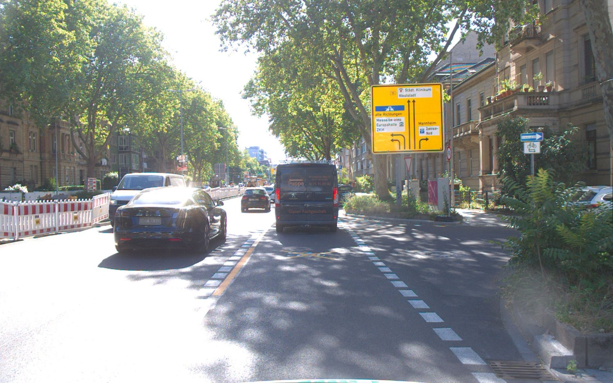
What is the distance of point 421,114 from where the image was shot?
24.2 m

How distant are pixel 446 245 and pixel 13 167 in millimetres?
57053

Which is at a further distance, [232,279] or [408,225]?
[408,225]

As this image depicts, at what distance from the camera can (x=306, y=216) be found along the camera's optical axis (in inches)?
624

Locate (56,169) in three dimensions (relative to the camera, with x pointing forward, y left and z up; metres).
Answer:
(64.72, 32.09, 2.30)

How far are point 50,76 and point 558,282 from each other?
37122mm

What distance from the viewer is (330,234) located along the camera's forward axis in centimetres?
1577

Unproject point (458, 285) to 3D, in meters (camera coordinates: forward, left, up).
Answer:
(8.14, -2.33, -1.46)

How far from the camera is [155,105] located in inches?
2343

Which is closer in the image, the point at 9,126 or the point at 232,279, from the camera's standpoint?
the point at 232,279

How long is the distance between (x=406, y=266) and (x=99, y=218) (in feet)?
43.8

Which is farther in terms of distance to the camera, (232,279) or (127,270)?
(127,270)

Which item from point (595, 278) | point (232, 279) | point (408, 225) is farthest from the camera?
point (408, 225)

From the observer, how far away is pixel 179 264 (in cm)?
993

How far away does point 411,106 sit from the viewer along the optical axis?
24.3 meters

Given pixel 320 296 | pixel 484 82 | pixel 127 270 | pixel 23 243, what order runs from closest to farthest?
pixel 320 296
pixel 127 270
pixel 23 243
pixel 484 82

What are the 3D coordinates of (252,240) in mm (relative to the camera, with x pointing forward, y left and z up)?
(14264, 1639, -1371)

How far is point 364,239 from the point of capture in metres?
14.4

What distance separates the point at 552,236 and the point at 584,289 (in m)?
0.79

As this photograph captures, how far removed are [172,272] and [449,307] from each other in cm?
482

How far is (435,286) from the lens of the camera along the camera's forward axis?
819 cm

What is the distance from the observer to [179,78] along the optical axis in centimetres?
6095

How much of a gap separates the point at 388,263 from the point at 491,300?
346 centimetres
